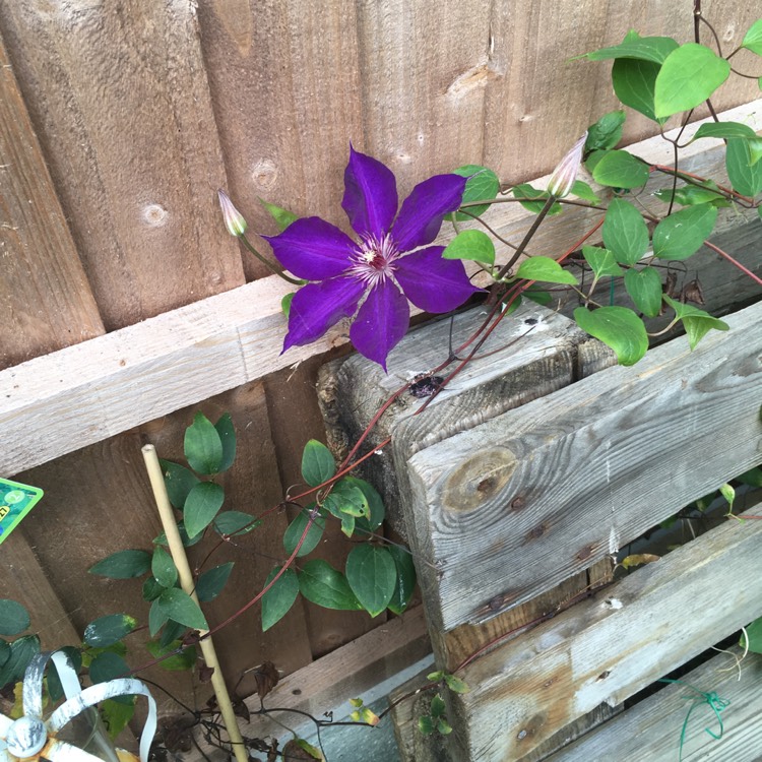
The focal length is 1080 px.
In this image, is the purple petal at pixel (369, 195) narrower than 0.06 meters?
Answer:
yes
In this image, is the knot in wood at pixel (478, 480) narrower than 0.01 meters?
Answer:
no
Roughly how long would you say the knot in wood at pixel (478, 480) is in m?
Answer:
0.046 meters
If I'm looking through this camera, how far away is the purple petal at pixel (369, 195) in m?
Answer:
0.579 meters
The purple clematis flower, length end to end in m?
Answer:
0.132 meters
Roughly how far is the purple clematis flower at pixel (373, 261) from the green leaf at pixel (636, 49) in the actual scene in m?
Answer:
0.187 meters
